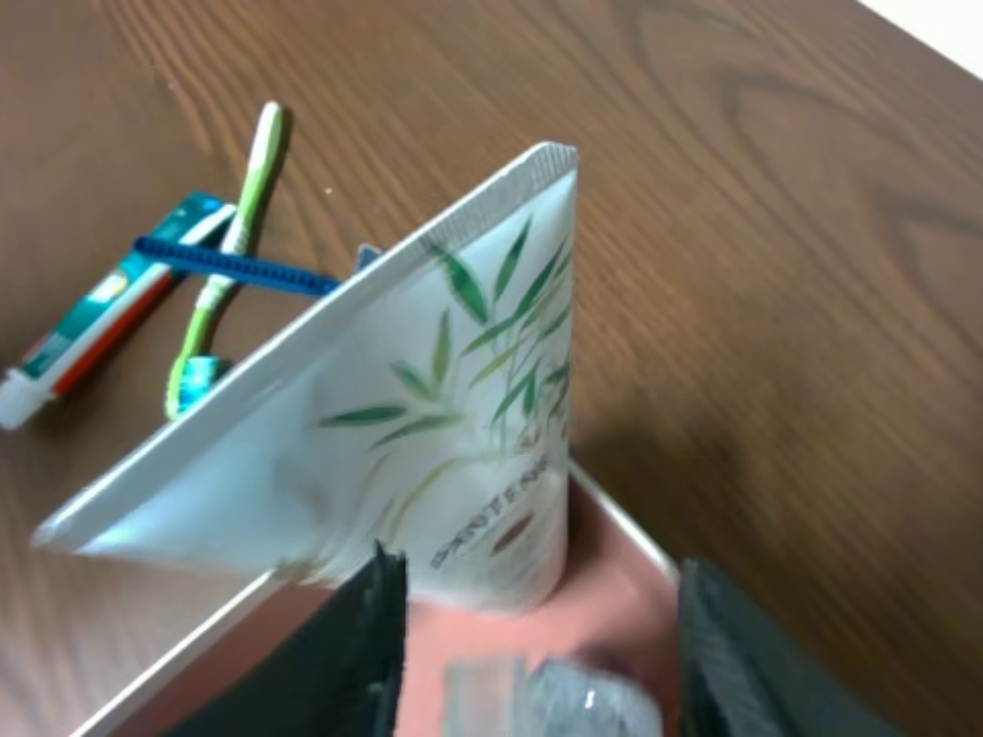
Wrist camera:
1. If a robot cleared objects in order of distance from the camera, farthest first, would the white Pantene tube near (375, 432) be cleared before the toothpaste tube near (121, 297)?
no
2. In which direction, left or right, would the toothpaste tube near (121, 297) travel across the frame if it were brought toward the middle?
right
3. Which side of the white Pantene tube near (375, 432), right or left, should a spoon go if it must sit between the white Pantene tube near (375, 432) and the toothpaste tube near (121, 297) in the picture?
left
